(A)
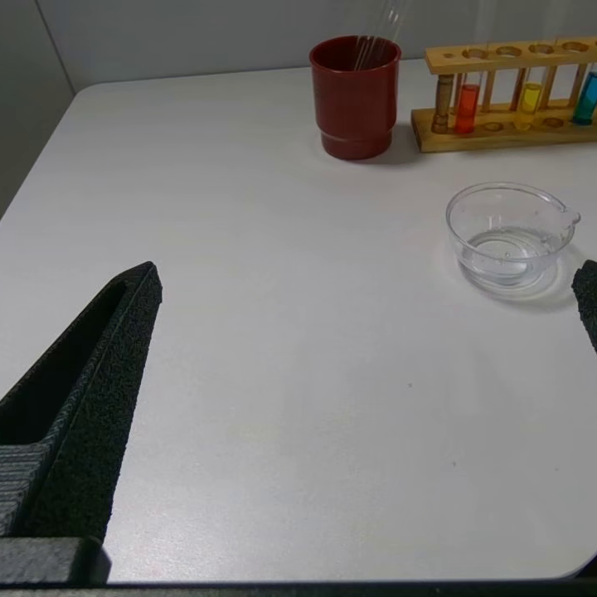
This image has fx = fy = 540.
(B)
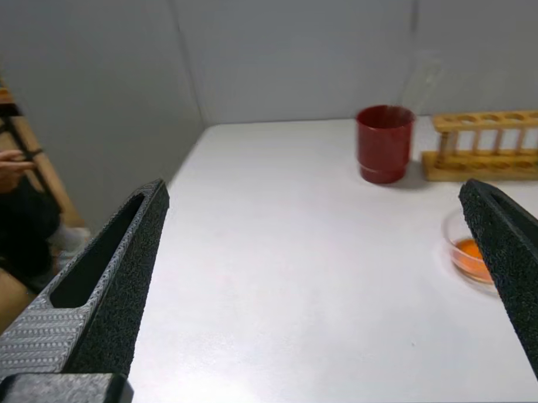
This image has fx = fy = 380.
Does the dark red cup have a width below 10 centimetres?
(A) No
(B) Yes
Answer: (B) Yes
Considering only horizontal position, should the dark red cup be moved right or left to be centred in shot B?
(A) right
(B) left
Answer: (B) left
